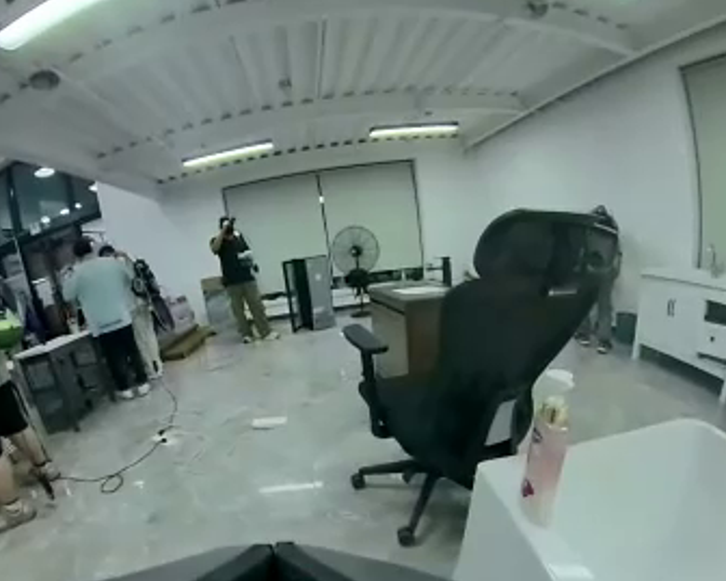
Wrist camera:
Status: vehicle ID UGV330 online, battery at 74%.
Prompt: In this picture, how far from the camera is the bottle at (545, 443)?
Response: 43 cm from the camera.

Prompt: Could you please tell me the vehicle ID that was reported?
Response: UGV330.

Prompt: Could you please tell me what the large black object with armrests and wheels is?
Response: It is an office chair.

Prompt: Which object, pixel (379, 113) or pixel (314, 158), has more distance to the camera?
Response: I think pixel (314, 158).

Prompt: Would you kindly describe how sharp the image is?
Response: Rather soft and slightly blurry.

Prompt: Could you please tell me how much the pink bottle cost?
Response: Sorry, I can't tell its price.

